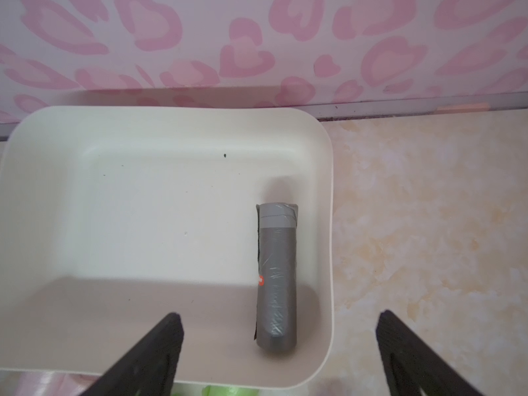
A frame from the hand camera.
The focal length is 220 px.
[request] How big a vertical shift, in the gripper frame, aims the gripper at the box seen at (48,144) (inches)? Roughly is fine.
[reply] up 1 inch
[request] Moving forward 2.9 inches along where it's aimed, does the hand stay short of the grey roll?
[reply] yes
[request] Is the gripper more to the left than the box is?
[reply] no
[request] Report the distance the box lies ahead of the fingertips along the gripper's heading. Use inches. Roughly is fine.
[reply] 8 inches
